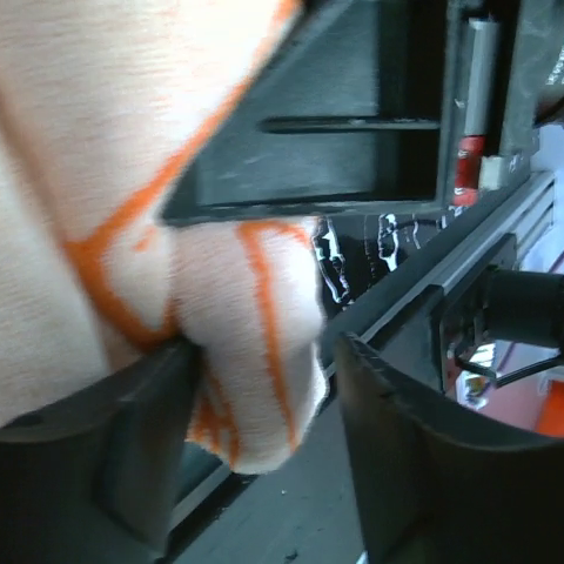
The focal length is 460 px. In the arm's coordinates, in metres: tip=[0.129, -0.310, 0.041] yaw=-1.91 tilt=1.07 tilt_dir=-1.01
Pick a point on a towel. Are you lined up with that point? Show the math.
Towel: at (100, 111)
Spot straight below the gripper: (262, 345)
Error right in the picture: about -0.057 m
Error up in the picture: about 0.062 m
Picture right, in the arm's axes = (cos(yaw), sin(yaw)) = (cos(-1.91), sin(-1.91)) = (-0.333, -0.943)
Picture up, in the arm's axes = (-sin(yaw), cos(yaw)) = (0.943, -0.333)
Move = error right * picture right + error up * picture up = -0.057 * (-0.333, -0.943) + 0.062 * (0.943, -0.333) = (0.077, 0.033) m
Target = tip + move = (0.129, -0.310) + (0.077, 0.033) = (0.206, -0.277) m
Distance to move = sqrt(0.077^2 + 0.033^2) = 0.084 m
Lined up (within 0.02 m)? 0.084 >= 0.02, so no
